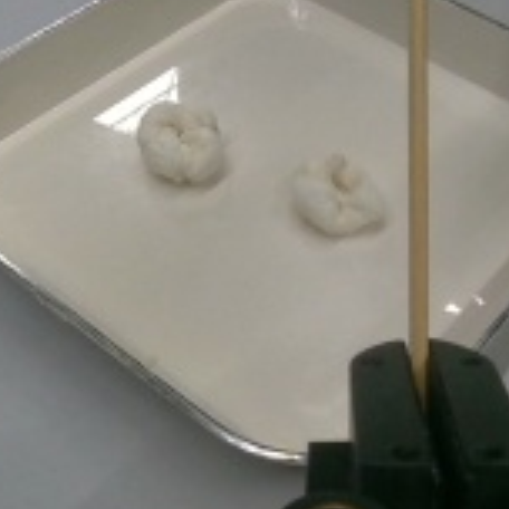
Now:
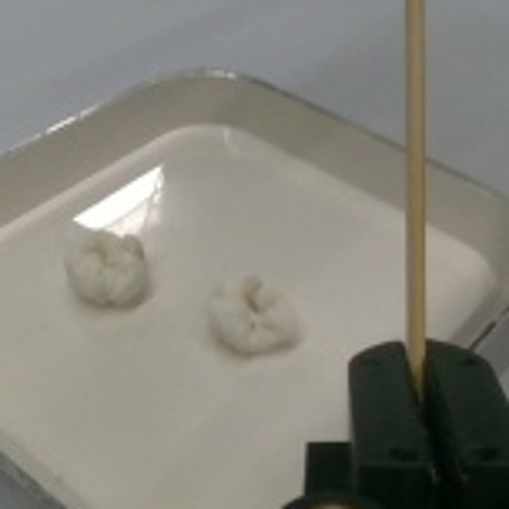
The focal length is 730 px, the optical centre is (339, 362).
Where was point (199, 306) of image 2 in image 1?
[279, 185]
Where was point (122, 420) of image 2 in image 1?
[210, 301]
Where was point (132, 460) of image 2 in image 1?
[224, 342]
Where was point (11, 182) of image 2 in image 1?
[74, 50]
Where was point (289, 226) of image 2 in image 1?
[367, 102]
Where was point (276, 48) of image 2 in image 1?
out of view
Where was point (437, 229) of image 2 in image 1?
out of view
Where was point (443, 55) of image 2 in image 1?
out of view
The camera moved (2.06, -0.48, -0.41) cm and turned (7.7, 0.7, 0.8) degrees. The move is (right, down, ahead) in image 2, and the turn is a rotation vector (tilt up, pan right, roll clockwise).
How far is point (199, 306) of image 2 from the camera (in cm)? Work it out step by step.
Match in image 1: (279, 185)
Lens distortion: small
Corrected for the turn = (279, 185) rotated by (-7.7, -0.7, -0.8) degrees = (270, 287)
Parallax in x = 270 - 199 = 71 px
Pixels from centre = 270 - 339 = -69 px
Depth = (focal length * move right - pixels from centre * move ahead) / parallax = (730 * 2.06 - (-69) * (-0.41)) / 71 = (1503.8 - 28.29) / 71 = 1475.51 / 71 = 20.8 cm
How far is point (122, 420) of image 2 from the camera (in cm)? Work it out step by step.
Match in image 1: (210, 301)
Lens distortion: small
Corrected for the turn = (210, 301) rotated by (-7.7, -0.7, -0.8) degrees = (201, 401)
Parallax in x = 201 - 122 = 79 px
Pixels from centre = 201 - 339 = -138 px
Depth = (focal length * move right - pixels from centre * move ahead) / parallax = (730 * 2.06 - (-138) * (-0.41)) / 79 = (1503.8 - 56.58) / 79 = 1447.22 / 79 = 18.3 cm
